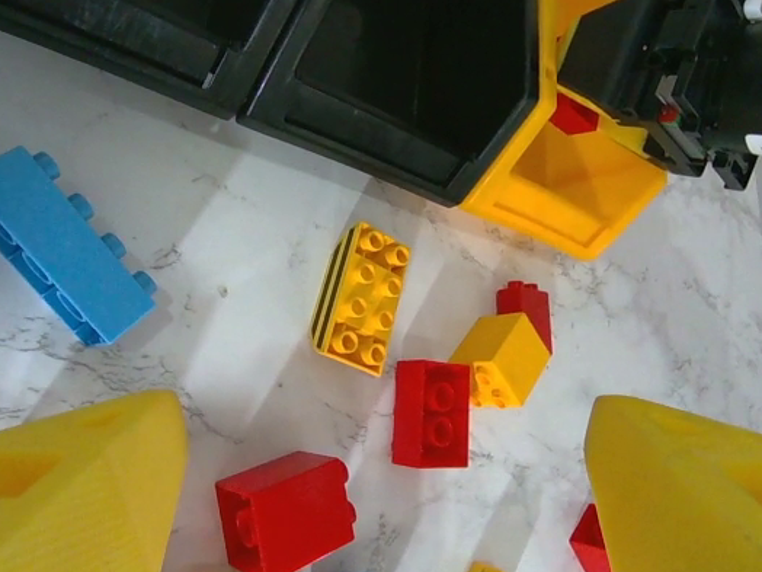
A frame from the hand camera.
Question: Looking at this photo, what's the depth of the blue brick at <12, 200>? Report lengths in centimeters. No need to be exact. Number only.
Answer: 17

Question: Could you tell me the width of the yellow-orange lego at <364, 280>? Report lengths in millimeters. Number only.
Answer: 36

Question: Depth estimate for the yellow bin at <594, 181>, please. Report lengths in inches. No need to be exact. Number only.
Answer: 14

